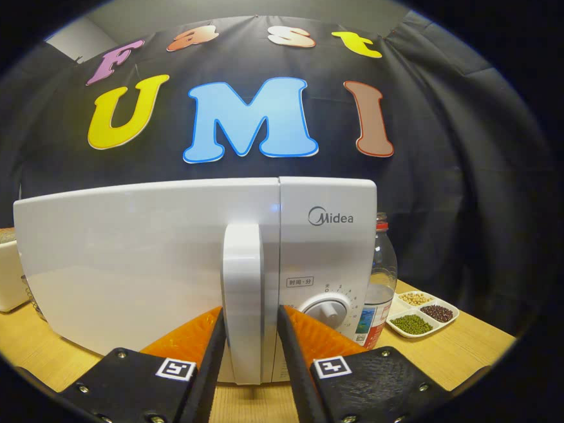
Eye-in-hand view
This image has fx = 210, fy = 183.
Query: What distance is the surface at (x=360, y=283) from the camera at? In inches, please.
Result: Roughly 5.5 inches.
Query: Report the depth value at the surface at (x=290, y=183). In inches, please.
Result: Roughly 5.0 inches.
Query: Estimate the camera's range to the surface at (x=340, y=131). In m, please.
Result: Roughly 0.518 metres.
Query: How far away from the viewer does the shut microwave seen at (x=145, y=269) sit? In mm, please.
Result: Roughly 115 millimetres.
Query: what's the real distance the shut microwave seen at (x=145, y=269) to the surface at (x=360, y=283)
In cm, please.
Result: Roughly 15.2 centimetres.
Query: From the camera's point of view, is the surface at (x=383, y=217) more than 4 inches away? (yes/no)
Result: Yes.
